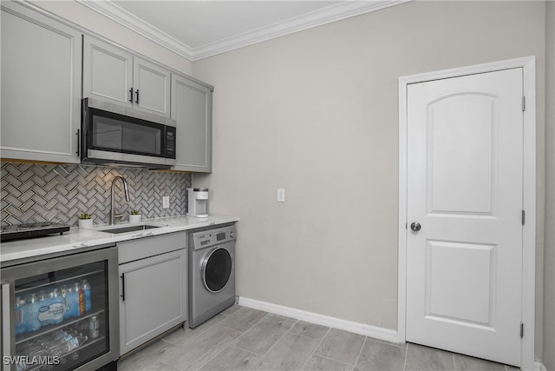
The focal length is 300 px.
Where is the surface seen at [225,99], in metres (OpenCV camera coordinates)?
(-0.56, -0.93, 3.22)

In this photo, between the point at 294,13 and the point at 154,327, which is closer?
the point at 154,327

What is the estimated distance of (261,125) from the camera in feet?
9.83

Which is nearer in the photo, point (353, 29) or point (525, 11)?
point (525, 11)

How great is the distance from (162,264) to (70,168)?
3.42 feet

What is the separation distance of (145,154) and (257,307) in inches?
71.2

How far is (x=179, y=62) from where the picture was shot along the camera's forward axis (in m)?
3.30

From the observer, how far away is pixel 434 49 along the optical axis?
2.24 meters

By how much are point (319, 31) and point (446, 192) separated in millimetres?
1764

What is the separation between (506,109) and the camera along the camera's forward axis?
2.03 m

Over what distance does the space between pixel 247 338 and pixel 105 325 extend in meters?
1.06

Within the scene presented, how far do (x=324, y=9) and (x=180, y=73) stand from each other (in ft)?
4.75

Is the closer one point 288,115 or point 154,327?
point 154,327

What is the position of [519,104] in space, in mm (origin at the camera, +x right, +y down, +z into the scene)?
(1639, -545, 2002)

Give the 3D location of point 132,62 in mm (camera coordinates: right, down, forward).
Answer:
(-1180, -993, 2404)

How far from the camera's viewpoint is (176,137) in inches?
111

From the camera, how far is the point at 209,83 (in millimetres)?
3338

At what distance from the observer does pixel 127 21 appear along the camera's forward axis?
2.69 metres

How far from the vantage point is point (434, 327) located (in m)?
2.25

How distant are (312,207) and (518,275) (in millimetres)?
1549

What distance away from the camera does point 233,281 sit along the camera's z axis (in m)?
3.08
